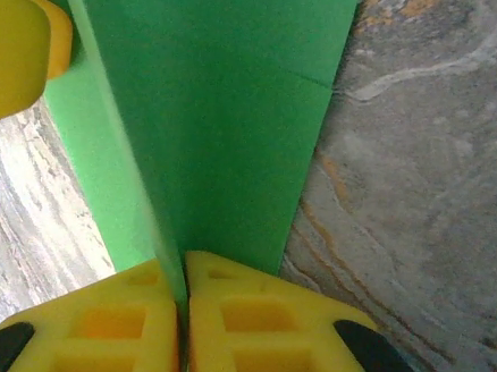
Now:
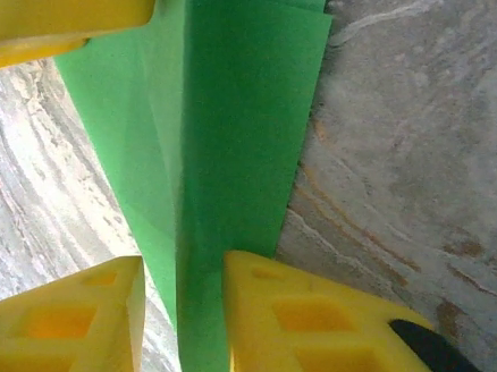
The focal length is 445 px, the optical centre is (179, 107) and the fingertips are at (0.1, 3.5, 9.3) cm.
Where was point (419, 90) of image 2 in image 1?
[461, 160]
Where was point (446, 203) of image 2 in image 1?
[488, 292]
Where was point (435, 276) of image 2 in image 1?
[472, 371]
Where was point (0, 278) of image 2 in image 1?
out of view
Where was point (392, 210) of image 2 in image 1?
[422, 290]
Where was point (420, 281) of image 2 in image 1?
out of view
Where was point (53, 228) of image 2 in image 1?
[50, 261]
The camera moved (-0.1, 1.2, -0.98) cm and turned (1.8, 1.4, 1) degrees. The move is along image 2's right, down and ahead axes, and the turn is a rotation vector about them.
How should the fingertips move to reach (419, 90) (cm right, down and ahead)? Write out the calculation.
Match in image 1: (461, 160)
Lens distortion: small
Without the rotation = (461, 160) rotated by (-1.8, -1.4, -1) degrees = (448, 169)
Parallax in y = 169 - 90 = 79 px
Pixels from centre = 169 - 107 = 62 px
Depth = (focal length * move down - pixels from centre * move ahead) / parallax = (445 * 1.2 - 62 * (-0.98)) / 79 = (534 - (-60.76)) / 79 = 594.76 / 79 = 7.5 cm
Right of the camera = (x - centre x) * depth / focal length = (419 - 179) * 7.5 / 445 = 4.0 cm
Down from the camera = (y - centre y) * depth / focal length = (90 - 107) * 7.5 / 445 = -0.3 cm
From the fingertips = (right, down, depth) - fingertips = (4.0, -0.3, 7.5) - (0.1, 3.5, 9.3) = (3.9, -3.8, -1.8) cm
Would closing now pinch that exact spot? no
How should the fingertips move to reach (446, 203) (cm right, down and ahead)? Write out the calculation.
Match in image 1: (488, 292)
Lens distortion: small
Without the rotation = (488, 292) rotated by (-1.8, -1.4, -1) degrees = (479, 300)
Parallax in y = 300 - 203 = 97 px
Pixels from centre = 300 - 107 = 193 px
Depth = (focal length * move down - pixels from centre * move ahead) / parallax = (445 * 1.2 - 193 * (-0.98)) / 97 = (534 - (-189.14)) / 97 = 723.14 / 97 = 7.5 cm
Right of the camera = (x - centre x) * depth / focal length = (446 - 179) * 7.5 / 445 = 4.5 cm
Down from the camera = (y - centre y) * depth / focal length = (203 - 107) * 7.5 / 445 = 1.6 cm
From the fingertips = (right, down, depth) - fingertips = (4.5, 1.6, 7.5) - (0.1, 3.5, 9.3) = (4.4, -1.9, -1.8) cm
Would closing now pinch that exact spot? no
